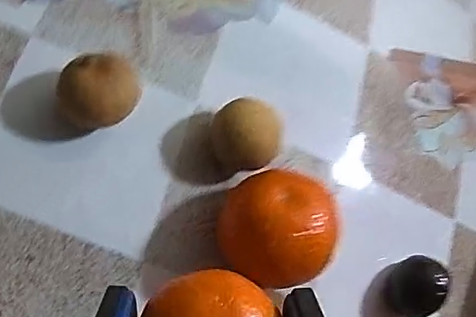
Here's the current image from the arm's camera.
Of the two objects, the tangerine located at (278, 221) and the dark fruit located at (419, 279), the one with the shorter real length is the dark fruit.
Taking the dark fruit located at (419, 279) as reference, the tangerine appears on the left side in the photo.
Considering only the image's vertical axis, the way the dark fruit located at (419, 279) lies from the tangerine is down.
